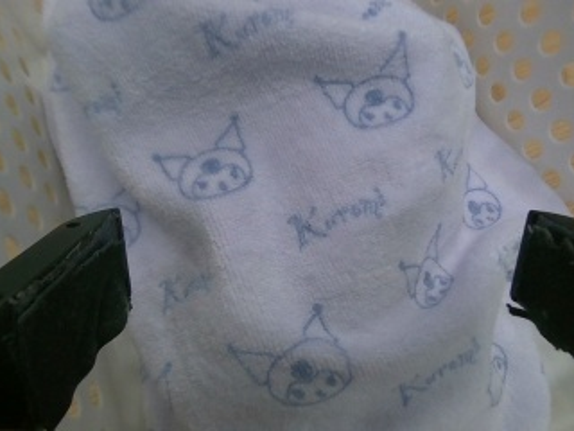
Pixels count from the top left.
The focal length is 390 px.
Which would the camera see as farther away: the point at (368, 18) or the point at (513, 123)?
point at (513, 123)
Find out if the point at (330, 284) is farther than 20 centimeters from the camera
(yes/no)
No.
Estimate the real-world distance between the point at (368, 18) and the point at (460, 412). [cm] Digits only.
11.4
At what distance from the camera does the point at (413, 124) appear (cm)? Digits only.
11.1
